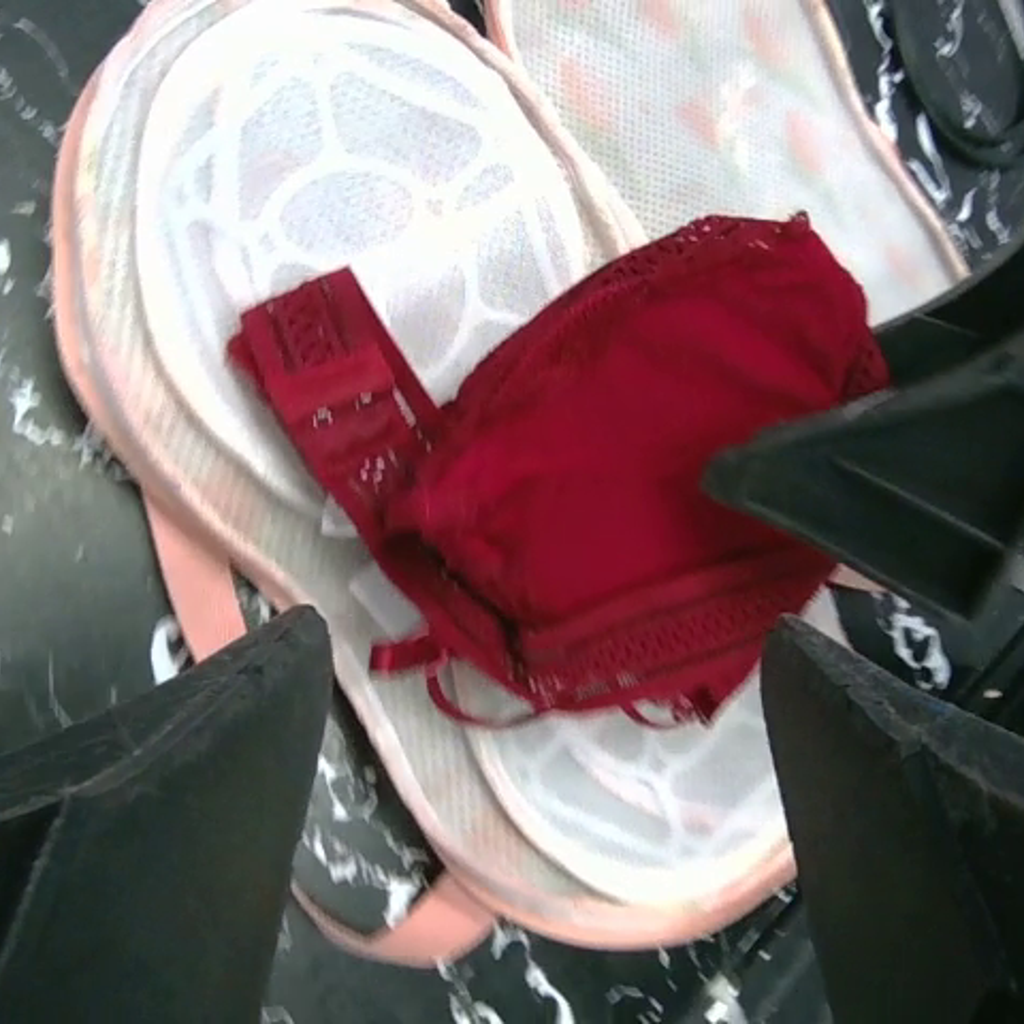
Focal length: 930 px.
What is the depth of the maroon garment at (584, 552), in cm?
25.5
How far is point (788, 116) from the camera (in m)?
0.399
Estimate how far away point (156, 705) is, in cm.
10.1
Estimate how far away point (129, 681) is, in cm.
24.4
